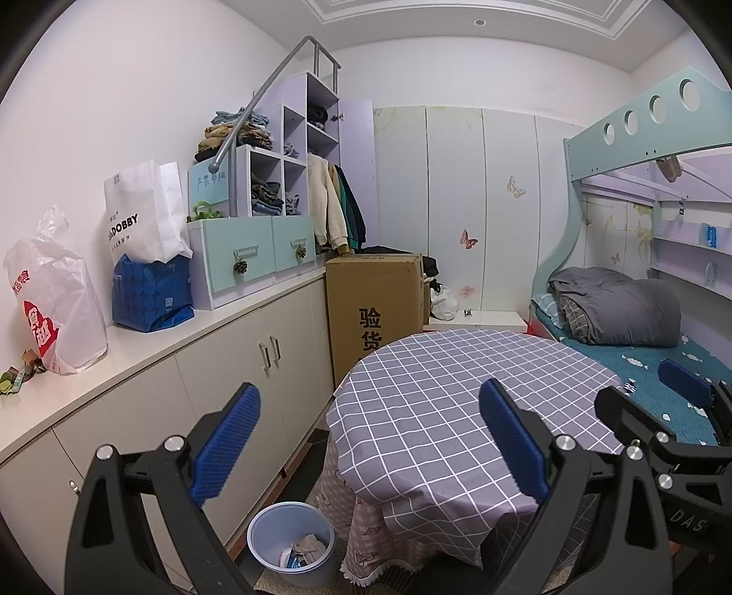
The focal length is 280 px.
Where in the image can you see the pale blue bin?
(293, 544)

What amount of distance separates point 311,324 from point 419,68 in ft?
6.429

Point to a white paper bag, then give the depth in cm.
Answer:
(146, 214), 57.9 cm

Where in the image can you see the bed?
[649, 366]

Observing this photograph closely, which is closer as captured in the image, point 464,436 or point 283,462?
point 464,436

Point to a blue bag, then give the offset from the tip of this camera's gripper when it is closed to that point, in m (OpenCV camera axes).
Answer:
(151, 293), offset (-0.610, -0.071, 0.490)

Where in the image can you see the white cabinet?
(238, 380)

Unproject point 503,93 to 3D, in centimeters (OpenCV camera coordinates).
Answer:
(97.2, -152.5, 140.6)

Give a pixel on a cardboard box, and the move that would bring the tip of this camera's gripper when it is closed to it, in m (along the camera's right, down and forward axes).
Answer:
(375,301), offset (0.036, -0.055, 1.192)

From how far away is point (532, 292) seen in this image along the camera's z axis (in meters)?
1.753

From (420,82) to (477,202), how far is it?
3.300 feet

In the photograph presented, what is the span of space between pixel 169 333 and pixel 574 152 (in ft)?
7.490

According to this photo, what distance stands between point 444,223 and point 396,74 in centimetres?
122.5

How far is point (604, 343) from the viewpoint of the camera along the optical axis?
1.063m

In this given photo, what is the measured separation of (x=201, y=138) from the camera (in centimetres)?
97.4

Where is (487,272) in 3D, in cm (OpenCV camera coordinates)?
(82.5, -23.2, 181.0)

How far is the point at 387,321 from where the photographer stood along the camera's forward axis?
1.337m

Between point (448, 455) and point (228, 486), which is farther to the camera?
point (228, 486)

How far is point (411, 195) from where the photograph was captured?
180.2 centimetres

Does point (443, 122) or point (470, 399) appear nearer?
point (470, 399)

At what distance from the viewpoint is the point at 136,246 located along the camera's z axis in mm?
583

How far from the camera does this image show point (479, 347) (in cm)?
64.1

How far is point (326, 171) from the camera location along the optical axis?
1.447 meters
